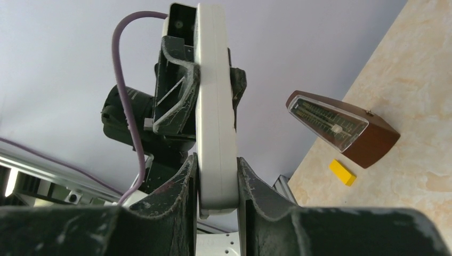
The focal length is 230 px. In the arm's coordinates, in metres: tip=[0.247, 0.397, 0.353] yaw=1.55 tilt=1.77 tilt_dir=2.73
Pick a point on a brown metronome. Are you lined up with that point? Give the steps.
Brown metronome: pixel (352, 129)
Where the gripper would land, going straight down: right of the image
Offset right in the image ≈ 0.027 m (as if seen from straight overhead; perspective puts the point's pixel left of the landing spot)
Offset up in the image ≈ 0.262 m
Image right, in the arm's axes = (cos(yaw), sin(yaw)) = (cos(1.55), sin(1.55)) = (0.021, 1.000)
Image up, in the arm's axes = (-sin(yaw), cos(yaw)) = (-1.000, 0.021)
Move = offset right × image right + offset up × image up = 0.027 × (0.021, 1.000) + 0.262 × (-1.000, 0.021) = (-0.261, 0.033) m
Goal = tip + move = (0.247, 0.397) + (-0.261, 0.033) = (-0.014, 0.430) m
Length of the move = √((-0.261)² + 0.033²) = 0.263 m
Lined up (within 0.02 m)? 0.263 ≥ 0.02, so no
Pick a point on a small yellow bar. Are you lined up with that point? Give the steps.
Small yellow bar: pixel (344, 174)
Where the gripper would land, going straight down: right of the image
Offset right in the image ≈ -0.067 m
Offset up in the image ≈ 0.280 m
Image right, in the arm's axes = (cos(yaw), sin(yaw)) = (cos(1.55), sin(1.55)) = (0.021, 1.000)
Image up, in the arm's axes = (-sin(yaw), cos(yaw)) = (-1.000, 0.021)
Move = offset right × image right + offset up × image up = -0.067 × (0.021, 1.000) + 0.280 × (-1.000, 0.021) = (-0.281, -0.061) m
Goal = tip + move = (0.247, 0.397) + (-0.281, -0.061) = (-0.034, 0.336) m
Length of the move = √((-0.281)² + (-0.061)²) = 0.288 m
Lined up (within 0.02 m)? 0.288 ≥ 0.02, so no
